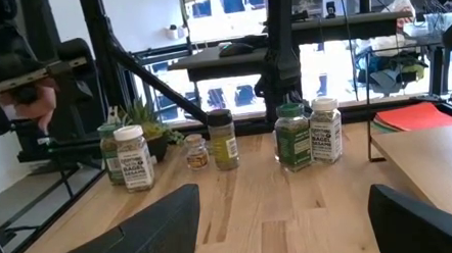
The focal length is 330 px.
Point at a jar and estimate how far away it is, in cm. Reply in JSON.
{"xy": [136, 163], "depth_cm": 55.3}
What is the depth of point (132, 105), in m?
0.689
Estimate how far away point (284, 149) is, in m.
0.549
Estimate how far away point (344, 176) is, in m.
0.518
